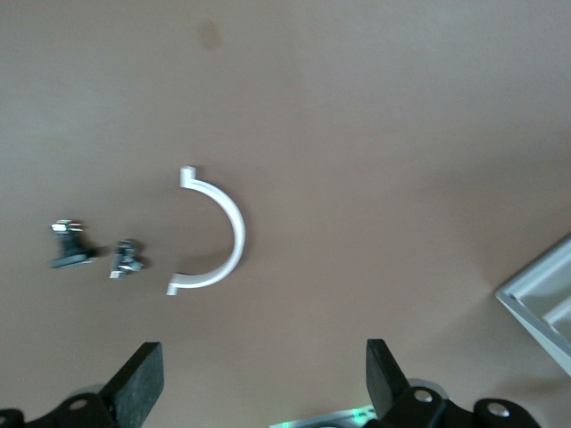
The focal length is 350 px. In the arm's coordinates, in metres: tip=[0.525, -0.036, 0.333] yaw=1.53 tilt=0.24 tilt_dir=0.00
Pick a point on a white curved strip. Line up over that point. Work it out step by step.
White curved strip: pixel (179, 281)
Where the gripper would land: (277, 183)
Gap right in the picture ≈ -0.152 m
Gap up in the picture ≈ -0.144 m
Picture right, in the arm's axes = (cos(yaw), sin(yaw)) = (cos(1.53), sin(1.53)) = (0.041, 0.999)
Picture up, in the arm's axes = (-sin(yaw), cos(yaw)) = (-0.999, 0.041)
Move = gap right * picture right + gap up * picture up = -0.152 * (0.041, 0.999) + (-0.144) * (-0.999, 0.041) = (0.138, -0.158) m
Goal = tip + move = (0.525, -0.036) + (0.138, -0.158) = (0.663, -0.194) m
Distance to move = sqrt(0.138^2 + (-0.158)^2) = 0.210 m
Lined up already (within 0.02 m)? 0.210 >= 0.02, so no
